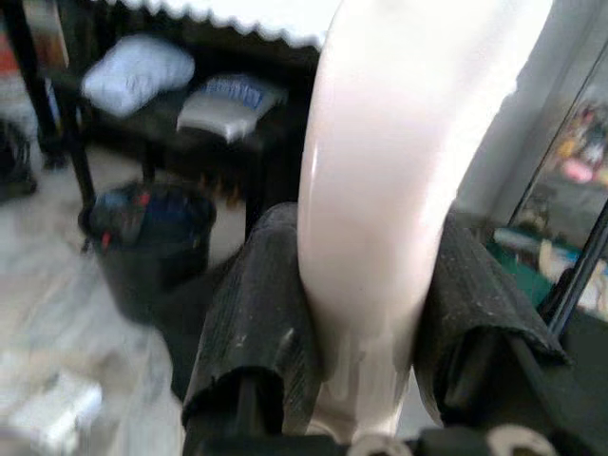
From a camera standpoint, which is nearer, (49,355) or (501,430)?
(501,430)

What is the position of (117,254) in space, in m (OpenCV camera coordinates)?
(-0.383, 0.065, 0.778)

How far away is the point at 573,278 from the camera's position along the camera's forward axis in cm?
55.3

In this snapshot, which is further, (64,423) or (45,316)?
(45,316)

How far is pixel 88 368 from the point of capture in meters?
0.83

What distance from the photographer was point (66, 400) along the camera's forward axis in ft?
2.37

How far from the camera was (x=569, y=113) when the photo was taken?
95.0 centimetres

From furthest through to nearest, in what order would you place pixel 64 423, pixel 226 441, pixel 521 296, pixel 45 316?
pixel 45 316, pixel 64 423, pixel 226 441, pixel 521 296

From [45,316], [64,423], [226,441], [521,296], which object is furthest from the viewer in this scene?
[45,316]

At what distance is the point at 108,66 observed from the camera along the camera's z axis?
0.88m

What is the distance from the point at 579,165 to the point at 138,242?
3.474 feet

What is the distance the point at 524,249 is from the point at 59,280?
122.8 centimetres

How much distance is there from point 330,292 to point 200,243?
81.2 cm

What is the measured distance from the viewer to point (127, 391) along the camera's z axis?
2.634ft

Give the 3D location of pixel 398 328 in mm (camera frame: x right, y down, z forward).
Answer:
(15, 17, 62)

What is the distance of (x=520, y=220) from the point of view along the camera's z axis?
44.28 inches

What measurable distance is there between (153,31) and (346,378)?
1050 millimetres

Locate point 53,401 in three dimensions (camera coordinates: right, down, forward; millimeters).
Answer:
(-476, 338, 722)

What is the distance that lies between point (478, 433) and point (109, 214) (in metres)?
0.89

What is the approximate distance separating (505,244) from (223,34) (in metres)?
0.87

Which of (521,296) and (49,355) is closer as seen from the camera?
(521,296)

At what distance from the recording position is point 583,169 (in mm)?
954

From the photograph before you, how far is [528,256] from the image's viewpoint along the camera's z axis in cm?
99.5
